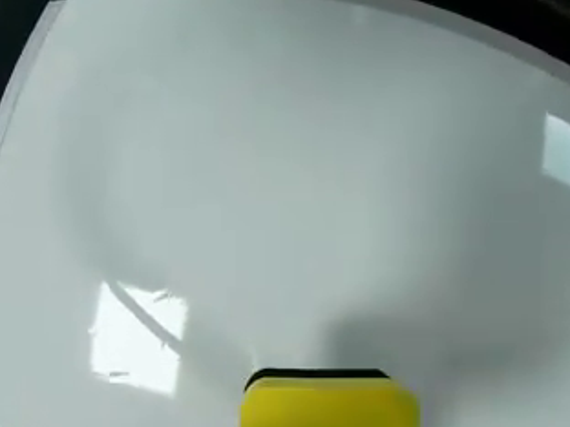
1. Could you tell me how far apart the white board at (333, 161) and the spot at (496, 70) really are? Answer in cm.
Approx. 11.5 centimetres.
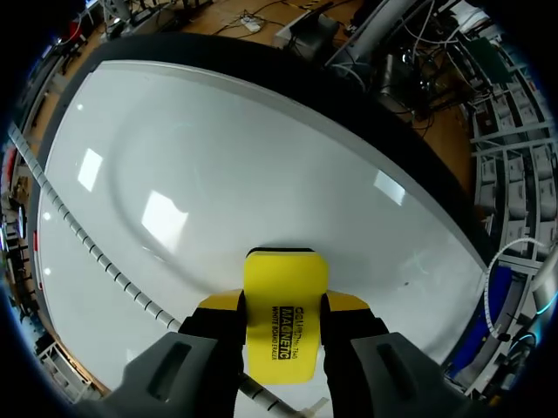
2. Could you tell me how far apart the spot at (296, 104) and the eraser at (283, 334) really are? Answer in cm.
Approx. 16.7 centimetres.
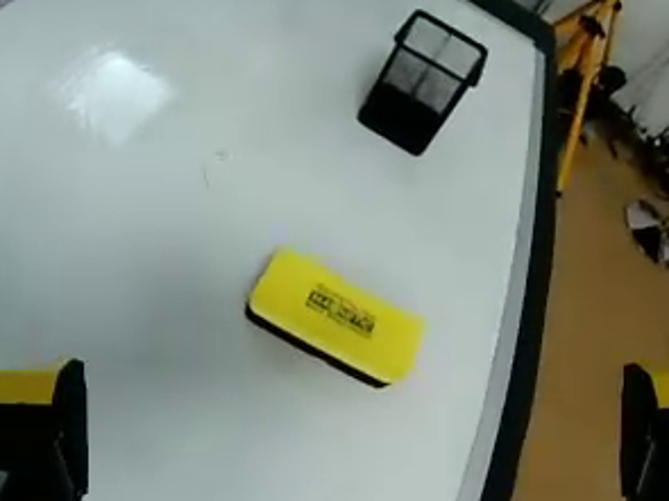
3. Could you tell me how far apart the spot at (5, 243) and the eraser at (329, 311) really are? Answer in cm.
Approx. 22.4 centimetres.
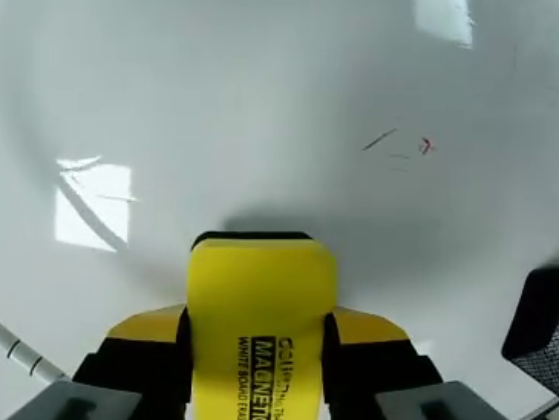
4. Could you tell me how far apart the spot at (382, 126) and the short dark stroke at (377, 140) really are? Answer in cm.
Approx. 0.7 centimetres.
